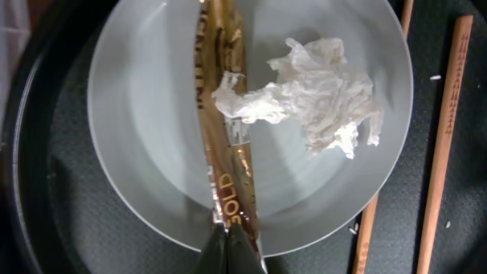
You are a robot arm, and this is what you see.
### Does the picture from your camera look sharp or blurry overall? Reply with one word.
Blurry

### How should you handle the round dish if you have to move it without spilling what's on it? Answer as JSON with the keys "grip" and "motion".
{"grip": "hold it firmly by the rim", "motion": "keep it level and move slowly"}

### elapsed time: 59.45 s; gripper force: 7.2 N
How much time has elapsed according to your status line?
59.45 seconds

### teleop check: sideways distance from claw to the pale grey-green round plate @ column 141, row 120, in inches? Return JSON. Use signs: + is left.
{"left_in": 2.2}

### Could you tell me how far to the left or right the point @ column 318, row 96 is from the fingers, in inches? Return JSON. Use signs: + is left.
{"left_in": -1.8}

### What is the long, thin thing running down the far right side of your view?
It is a brown wooden stick that looks like a chopstick.

### What's the remaining forward stroke to the pale grey-green round plate @ column 141, row 120, in inches? Return JSON.
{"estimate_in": 3.3}

